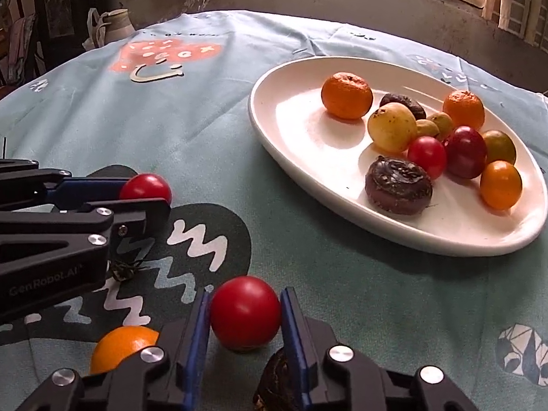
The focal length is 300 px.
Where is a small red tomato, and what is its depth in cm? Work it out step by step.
Position in the image: (244, 307)
Endpoints: (237, 277), (253, 348)
Size in the image = sqrt((253 - 237)**2 + (348 - 277)**2) = 73 px
Physical size ~ 3.0 cm
Depth = focal length * physical size / size in the image = 300 * 3.0 / 73 = 12.3 cm
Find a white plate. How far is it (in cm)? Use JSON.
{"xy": [326, 153], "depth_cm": 20.8}
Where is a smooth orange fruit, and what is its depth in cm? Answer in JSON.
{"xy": [345, 95], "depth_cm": 22.0}
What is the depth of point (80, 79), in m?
0.325
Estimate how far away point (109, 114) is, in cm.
25.9
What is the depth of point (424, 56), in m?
0.386
